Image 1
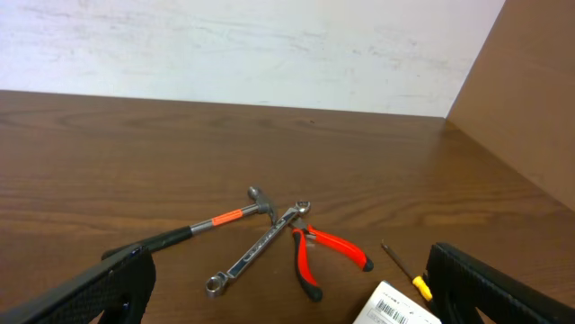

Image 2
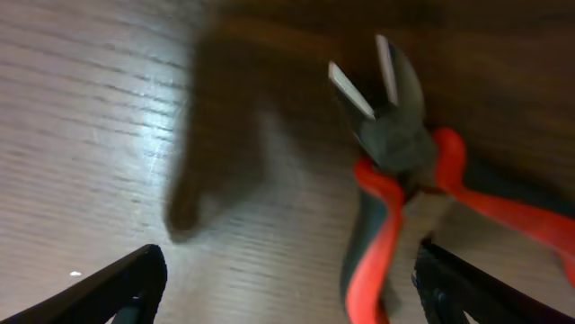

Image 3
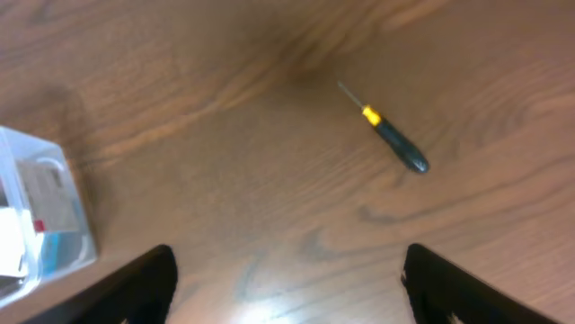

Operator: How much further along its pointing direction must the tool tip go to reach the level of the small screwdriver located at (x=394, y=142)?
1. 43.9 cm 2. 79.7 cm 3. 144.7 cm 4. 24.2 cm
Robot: 4
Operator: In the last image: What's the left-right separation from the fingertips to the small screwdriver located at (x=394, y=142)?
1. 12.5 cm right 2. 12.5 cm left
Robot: 1
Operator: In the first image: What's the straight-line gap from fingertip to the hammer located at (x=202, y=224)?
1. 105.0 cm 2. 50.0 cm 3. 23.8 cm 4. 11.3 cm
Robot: 3
